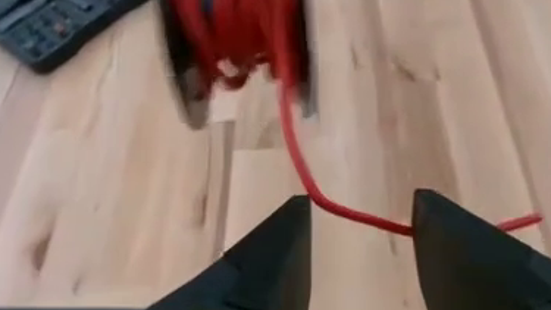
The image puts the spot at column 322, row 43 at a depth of 45.5 cm.
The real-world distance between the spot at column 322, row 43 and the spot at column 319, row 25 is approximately 2.6 cm.
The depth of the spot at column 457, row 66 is 41.6 cm.
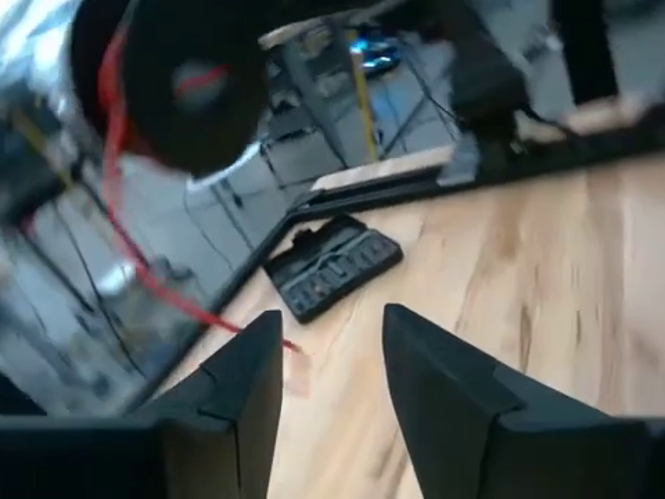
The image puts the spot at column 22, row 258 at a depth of 265.3 cm.
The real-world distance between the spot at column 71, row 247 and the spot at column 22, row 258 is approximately 29.1 cm.
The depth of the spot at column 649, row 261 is 42.1 cm.
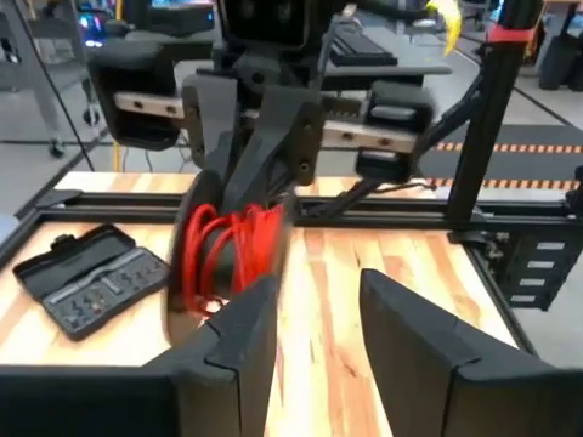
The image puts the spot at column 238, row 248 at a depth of 14.3 cm.
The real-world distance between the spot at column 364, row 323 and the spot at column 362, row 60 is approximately 102.5 cm.
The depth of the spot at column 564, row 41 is 384.6 cm.
